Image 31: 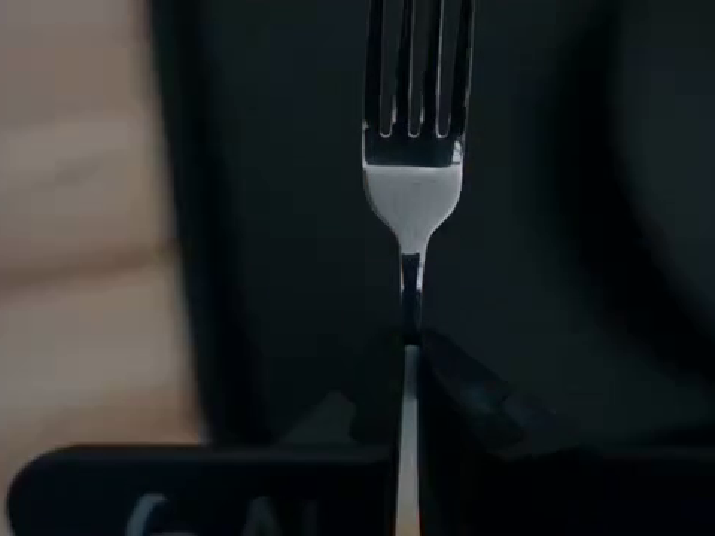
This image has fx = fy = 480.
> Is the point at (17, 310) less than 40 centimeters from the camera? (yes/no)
Yes.
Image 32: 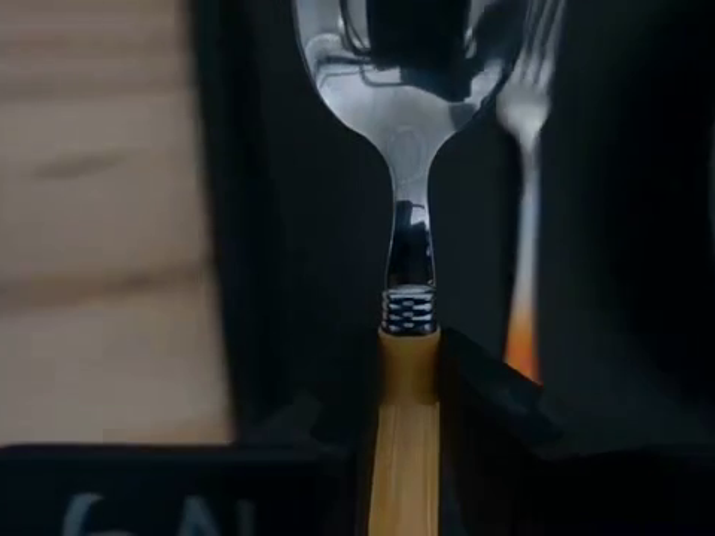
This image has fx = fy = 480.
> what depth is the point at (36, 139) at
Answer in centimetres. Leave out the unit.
14.7
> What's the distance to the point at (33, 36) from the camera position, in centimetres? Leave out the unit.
14.5
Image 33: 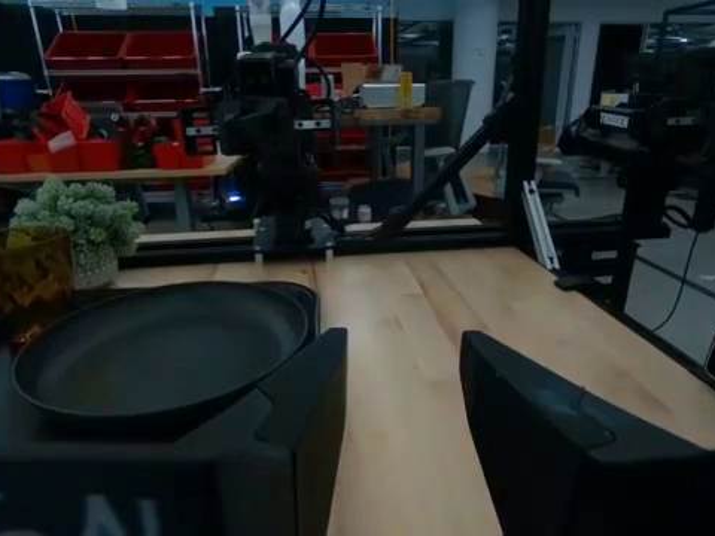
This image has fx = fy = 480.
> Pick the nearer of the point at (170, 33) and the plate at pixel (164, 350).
plate at pixel (164, 350)
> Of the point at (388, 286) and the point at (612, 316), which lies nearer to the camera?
point at (612, 316)
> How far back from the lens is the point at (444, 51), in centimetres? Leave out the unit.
425.9
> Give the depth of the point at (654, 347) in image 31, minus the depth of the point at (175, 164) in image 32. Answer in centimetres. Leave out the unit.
4.6
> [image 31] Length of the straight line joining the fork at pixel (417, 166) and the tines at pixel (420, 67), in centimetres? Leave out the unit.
2.2
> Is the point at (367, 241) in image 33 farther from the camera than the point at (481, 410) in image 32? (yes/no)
Yes.
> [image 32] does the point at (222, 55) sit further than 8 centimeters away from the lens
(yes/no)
Yes.
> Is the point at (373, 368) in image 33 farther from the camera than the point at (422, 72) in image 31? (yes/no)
Yes.
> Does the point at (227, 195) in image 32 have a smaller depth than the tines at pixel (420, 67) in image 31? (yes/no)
No.
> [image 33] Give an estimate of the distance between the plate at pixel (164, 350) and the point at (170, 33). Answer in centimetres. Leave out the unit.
354.4
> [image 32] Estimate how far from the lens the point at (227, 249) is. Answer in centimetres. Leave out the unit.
16.0
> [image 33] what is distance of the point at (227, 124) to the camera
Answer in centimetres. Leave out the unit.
54.0
